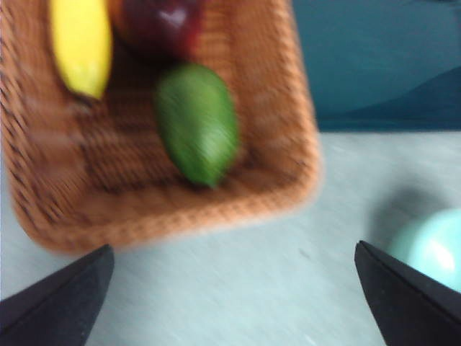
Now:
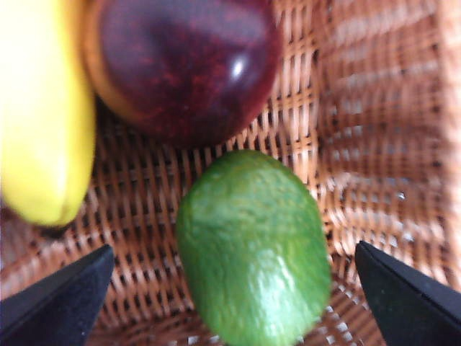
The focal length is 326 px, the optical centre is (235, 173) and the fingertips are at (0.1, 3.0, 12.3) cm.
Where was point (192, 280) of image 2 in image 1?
[163, 124]
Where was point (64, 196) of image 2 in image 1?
[95, 75]
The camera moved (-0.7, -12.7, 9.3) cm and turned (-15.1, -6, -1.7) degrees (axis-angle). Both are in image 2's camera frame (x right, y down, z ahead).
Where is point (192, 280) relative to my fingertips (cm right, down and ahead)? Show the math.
In image 1: (163, 124)
Lens distortion: small
Corrected for the turn = (163, 124) rotated by (15.1, 6, 1.7) degrees = (197, 30)
Disparity in y = 30 - 280 = -250 px
Pixels from centre = 30 - 173 = -143 px
Depth = (focal length × move down - pixels from centre × move ahead) / disparity = (326 × (-12.7) - (-143) × 9.3) / (-250) = (-4140.2 - (-1329.9)) / (-250) = -2810.3 / (-250) = 11.2 cm
Right of the camera = (x - centre x) × depth / focal length = (192 - 235) × 11.2 / 326 = -1.5 cm
Down from the camera = (y - centre y) × depth / focal length = (280 - 173) × 11.2 / 326 = 3.7 cm
From the fingertips = (right, down, depth) - fingertips = (-1.5, 3.7, 11.2) - (0.1, 3.0, 12.3) = (-1.6, 0.7, -1.1) cm
Between the fingers? yes
